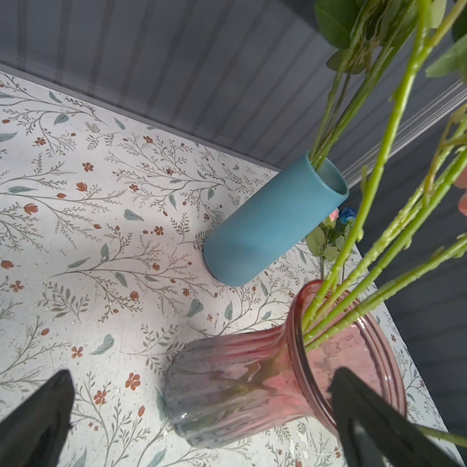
In the gripper's forward direction, the gap from the tips to the blue vase @ (299, 198) measures 22.2 cm.
In the gripper's forward direction, the gap from the tips to the pink vase @ (244, 383) measures 7.8 cm.
Lining up the fingers on the pink vase @ (244, 383) means moving them 3.6 cm right and 11.3 cm down.
